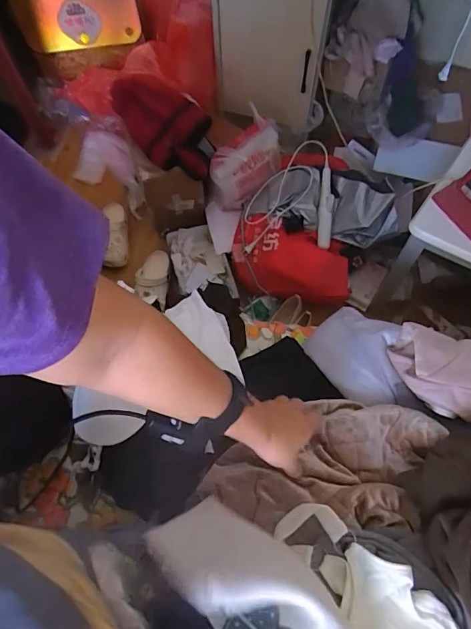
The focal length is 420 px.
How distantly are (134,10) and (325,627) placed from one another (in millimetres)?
1714

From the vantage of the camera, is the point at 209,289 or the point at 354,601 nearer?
the point at 354,601

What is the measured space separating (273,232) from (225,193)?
19.6 centimetres

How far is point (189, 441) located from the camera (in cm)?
44.2

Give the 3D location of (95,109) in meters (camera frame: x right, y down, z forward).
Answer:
(-0.488, -0.714, 1.450)

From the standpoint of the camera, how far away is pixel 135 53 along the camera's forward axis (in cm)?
142.5

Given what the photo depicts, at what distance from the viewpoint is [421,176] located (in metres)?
1.336

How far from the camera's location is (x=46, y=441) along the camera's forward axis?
628mm

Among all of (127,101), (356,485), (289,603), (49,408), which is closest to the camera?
(289,603)

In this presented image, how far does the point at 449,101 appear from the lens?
1.356 metres

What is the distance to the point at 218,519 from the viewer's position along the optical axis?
1.635 feet

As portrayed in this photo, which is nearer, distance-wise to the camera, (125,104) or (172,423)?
(172,423)

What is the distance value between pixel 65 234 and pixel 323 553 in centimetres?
44.7

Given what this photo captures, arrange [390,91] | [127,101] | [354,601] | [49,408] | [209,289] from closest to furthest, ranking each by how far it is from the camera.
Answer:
[354,601] → [49,408] → [209,289] → [127,101] → [390,91]

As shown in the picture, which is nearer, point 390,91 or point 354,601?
point 354,601

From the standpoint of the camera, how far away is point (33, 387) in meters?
0.601

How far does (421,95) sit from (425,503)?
1.293 m

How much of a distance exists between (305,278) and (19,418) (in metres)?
0.806

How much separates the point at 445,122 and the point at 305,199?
2.110 feet

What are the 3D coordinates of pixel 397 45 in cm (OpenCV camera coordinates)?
(46.1, -76.2, 117.7)

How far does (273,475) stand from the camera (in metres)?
0.553

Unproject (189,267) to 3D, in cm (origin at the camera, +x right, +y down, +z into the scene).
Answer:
(-14.2, -14.6, 129.3)

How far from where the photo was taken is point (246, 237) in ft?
3.971
